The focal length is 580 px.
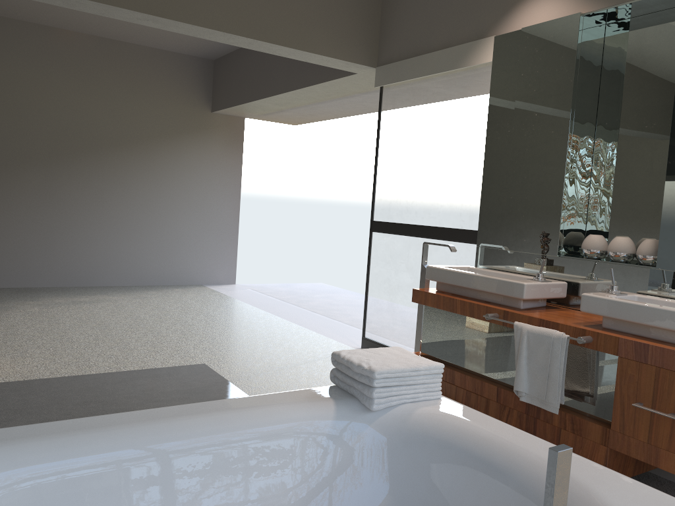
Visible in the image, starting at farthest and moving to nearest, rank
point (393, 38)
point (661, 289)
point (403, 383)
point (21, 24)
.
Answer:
point (21, 24), point (393, 38), point (661, 289), point (403, 383)

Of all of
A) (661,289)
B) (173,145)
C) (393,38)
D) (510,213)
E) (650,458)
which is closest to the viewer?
(650,458)

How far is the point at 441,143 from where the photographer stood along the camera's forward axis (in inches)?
264

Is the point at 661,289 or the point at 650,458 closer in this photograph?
the point at 650,458

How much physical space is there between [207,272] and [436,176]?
11.0 feet

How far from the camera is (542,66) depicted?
336cm

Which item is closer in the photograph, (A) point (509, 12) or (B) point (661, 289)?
(B) point (661, 289)

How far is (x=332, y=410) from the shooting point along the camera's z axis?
78.1 inches

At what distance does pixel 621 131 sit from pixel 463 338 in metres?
1.43

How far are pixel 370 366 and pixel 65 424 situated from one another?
37.7 inches

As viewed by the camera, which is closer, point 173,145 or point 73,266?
point 73,266

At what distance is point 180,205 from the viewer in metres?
7.67

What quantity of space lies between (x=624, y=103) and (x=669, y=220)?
793mm

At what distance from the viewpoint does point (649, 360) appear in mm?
2361

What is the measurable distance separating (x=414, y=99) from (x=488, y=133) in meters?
7.29

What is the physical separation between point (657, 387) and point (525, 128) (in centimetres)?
169

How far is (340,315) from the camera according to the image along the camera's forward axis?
635 cm

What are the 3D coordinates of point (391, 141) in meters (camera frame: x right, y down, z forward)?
(0.69, -1.35, 7.49)

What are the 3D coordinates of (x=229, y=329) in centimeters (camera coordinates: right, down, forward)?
(-98, 75, 532)

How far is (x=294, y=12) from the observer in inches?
169

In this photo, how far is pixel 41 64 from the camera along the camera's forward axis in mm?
6641

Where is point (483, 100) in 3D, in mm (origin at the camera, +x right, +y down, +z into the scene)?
(1591, -1599, 6370)

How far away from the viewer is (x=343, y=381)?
2.13 meters
